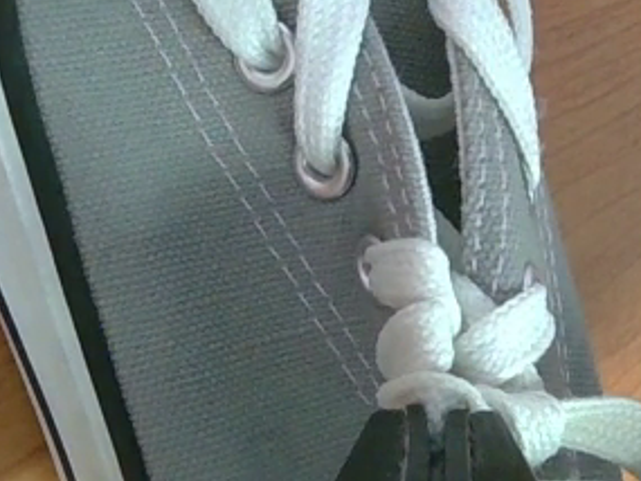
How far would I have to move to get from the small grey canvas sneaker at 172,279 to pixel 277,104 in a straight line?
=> Close to 2.8 centimeters.
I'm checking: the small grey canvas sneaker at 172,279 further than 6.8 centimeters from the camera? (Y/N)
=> Y
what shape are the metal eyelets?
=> Round rings
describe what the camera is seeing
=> A close-up of a grey canvas shoe with white laces on a wood-look surface, with dark gripper tips at the bottom edge by the knotted part of the laces.
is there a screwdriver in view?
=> No, there's no screwdriver in view.
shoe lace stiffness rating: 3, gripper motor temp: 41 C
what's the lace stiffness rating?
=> The lace stiffness rating is 3.
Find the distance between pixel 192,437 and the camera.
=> Roughly 12.2 centimeters.
